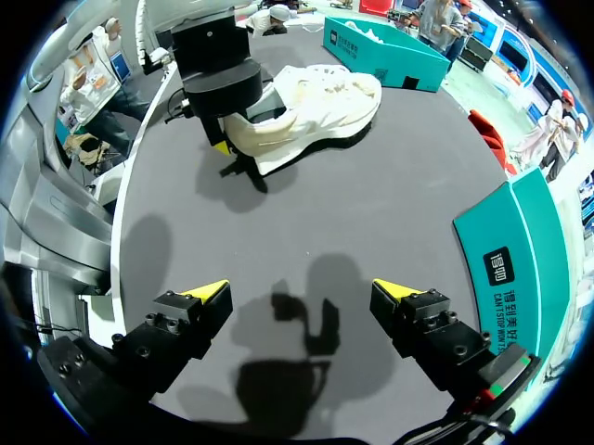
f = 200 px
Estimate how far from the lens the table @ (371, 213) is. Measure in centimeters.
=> It's 28.1 centimeters away.
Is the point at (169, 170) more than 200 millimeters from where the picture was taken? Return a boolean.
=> true
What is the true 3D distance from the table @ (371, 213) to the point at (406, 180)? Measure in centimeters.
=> roughly 10.2 centimeters
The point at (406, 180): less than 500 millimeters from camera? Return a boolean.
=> true
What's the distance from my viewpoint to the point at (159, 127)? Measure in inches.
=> Somewhere near 15.0 inches.
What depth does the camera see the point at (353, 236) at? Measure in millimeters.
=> It's about 267 millimeters away.
